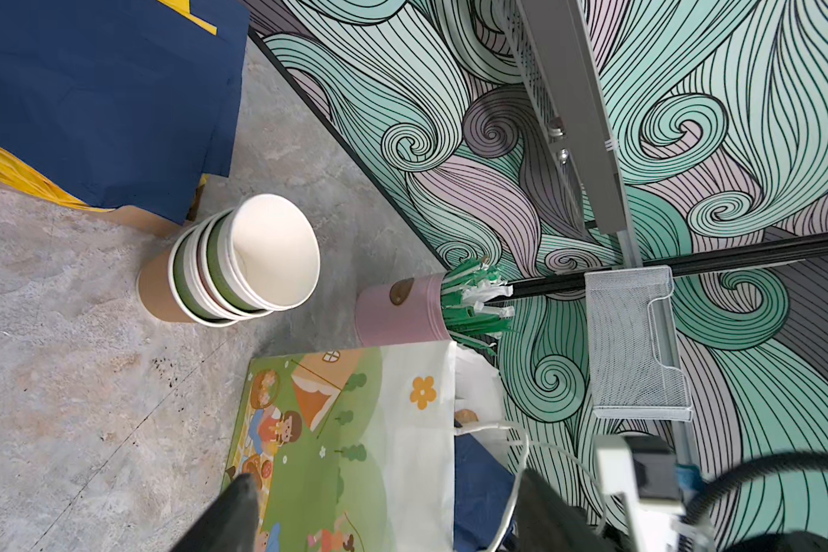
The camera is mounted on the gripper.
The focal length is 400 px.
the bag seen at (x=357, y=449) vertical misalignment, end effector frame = Down 0.200 m.
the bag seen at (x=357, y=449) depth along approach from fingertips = 0.177 m.
